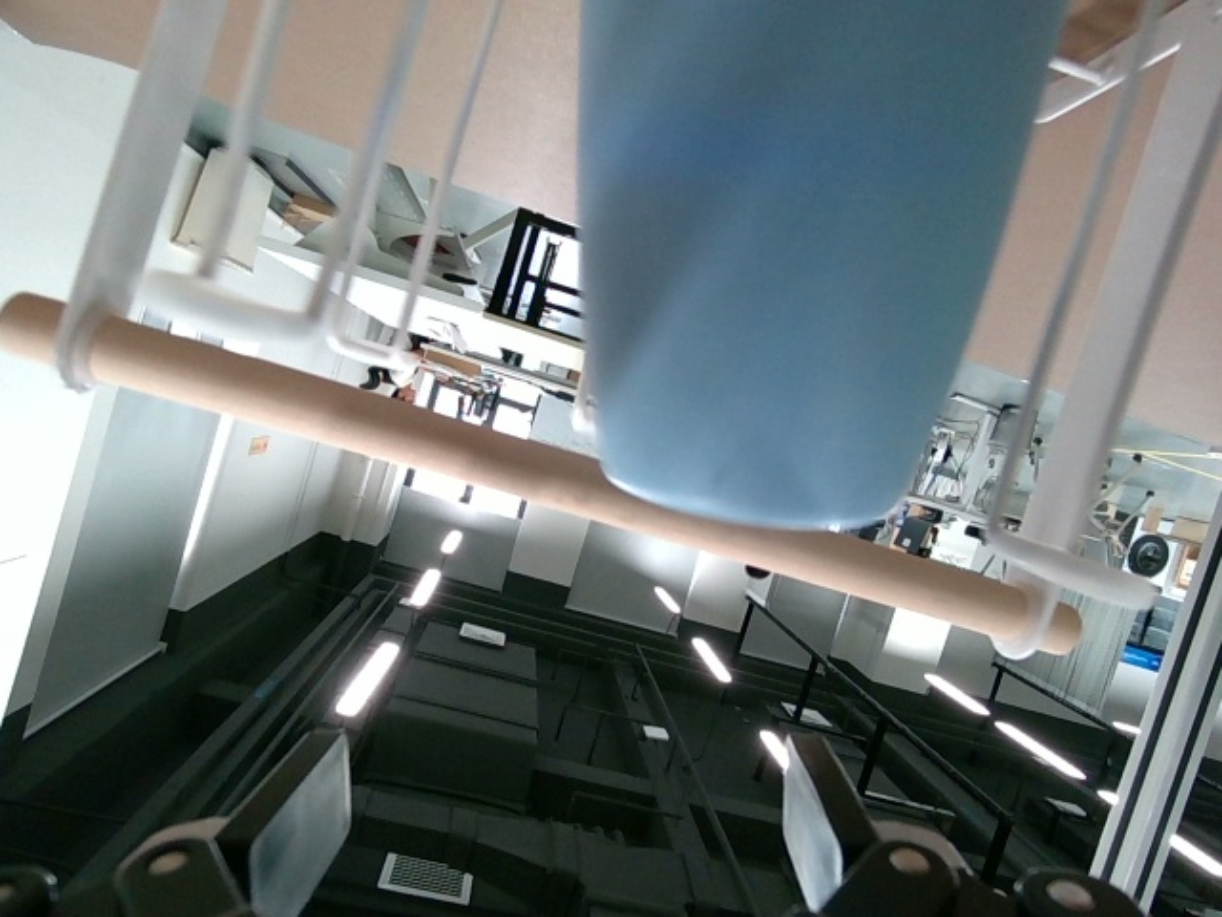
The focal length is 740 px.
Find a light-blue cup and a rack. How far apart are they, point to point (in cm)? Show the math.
Light-blue cup: at (802, 251), depth ~ 10.3 cm
Rack: at (165, 172), depth ~ 15.7 cm
Difference in the image plane ~ 12.7 cm
Depth difference = 15.7 - 10.3 = 5.4 cm
Distance = sqrt(difference in the image plane**2 + depth difference**2) = sqrt(12.7**2 + 5.4**2) = 13.8 cm
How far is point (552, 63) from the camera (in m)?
0.334
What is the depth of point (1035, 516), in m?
0.171
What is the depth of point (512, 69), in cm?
35.0
